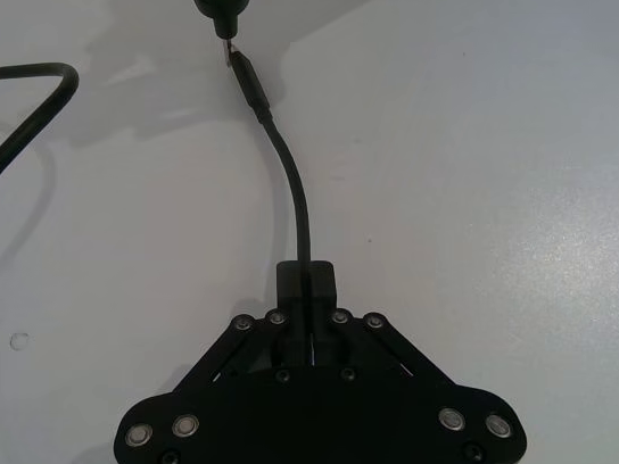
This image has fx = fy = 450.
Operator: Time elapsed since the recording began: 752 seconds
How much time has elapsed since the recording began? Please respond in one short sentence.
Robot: The elapsed time is 752 seconds.
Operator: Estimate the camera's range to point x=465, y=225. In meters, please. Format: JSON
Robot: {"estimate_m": 0.223}
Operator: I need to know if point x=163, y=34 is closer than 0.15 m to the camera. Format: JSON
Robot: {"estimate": false}
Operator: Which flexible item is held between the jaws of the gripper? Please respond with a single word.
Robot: Cable
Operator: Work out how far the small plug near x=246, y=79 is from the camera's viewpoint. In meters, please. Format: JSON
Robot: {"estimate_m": 0.231}
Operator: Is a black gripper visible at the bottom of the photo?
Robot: Yes, it is visible.
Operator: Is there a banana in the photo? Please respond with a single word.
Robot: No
